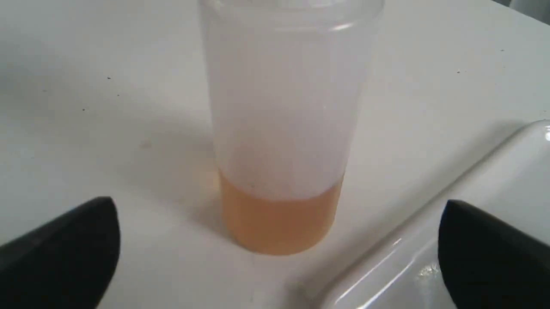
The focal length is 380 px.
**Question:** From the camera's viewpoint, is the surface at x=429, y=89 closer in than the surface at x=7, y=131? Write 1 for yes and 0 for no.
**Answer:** 0

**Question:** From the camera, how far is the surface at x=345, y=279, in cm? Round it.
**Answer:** Roughly 21cm

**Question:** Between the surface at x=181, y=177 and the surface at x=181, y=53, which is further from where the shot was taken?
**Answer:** The surface at x=181, y=53

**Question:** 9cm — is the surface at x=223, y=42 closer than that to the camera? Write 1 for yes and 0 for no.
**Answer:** 0

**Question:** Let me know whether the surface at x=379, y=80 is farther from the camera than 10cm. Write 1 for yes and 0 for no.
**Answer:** 1

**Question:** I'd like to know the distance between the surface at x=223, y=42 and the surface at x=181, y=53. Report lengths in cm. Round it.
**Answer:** Roughly 24cm

